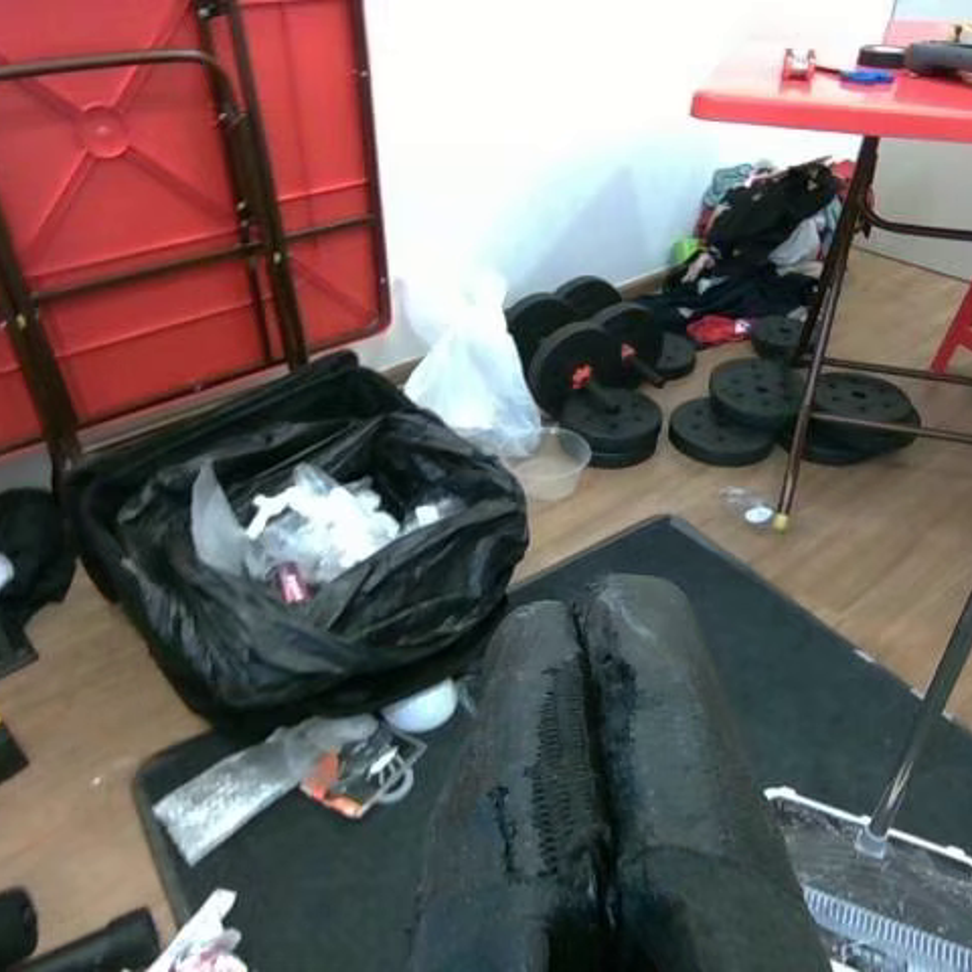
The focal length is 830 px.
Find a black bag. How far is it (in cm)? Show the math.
Location: (399, 622)
Opposite edges: (135, 624), (502, 468)
Apparent size = sqrt((502 - 135)**2 + (624 - 468)**2) = 399 px
Actual size ~ 49.3 cm
Depth = focal length * actual size / apparent size = 830 * 49.3 / 399 = 102.6 cm
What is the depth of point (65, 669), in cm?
114.0
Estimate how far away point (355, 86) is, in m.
1.312
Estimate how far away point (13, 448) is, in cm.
119.3
